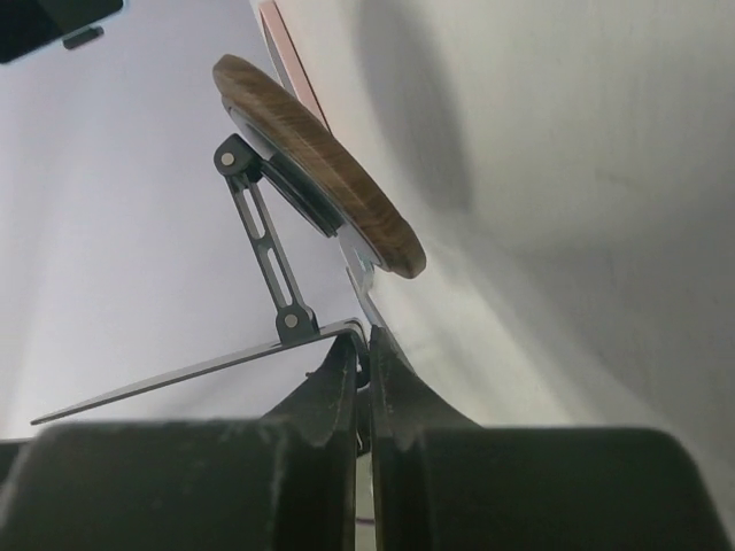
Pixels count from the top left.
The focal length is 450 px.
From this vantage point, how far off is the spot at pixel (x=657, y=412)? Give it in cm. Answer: 8.7 cm
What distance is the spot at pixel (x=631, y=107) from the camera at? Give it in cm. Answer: 6.4 cm
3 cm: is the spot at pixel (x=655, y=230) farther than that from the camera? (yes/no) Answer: yes
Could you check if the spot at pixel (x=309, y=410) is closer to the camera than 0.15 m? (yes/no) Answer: yes
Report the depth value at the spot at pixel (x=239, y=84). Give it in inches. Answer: 4.7 in
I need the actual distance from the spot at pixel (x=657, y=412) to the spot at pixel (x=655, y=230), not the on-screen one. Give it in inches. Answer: 1.6 in
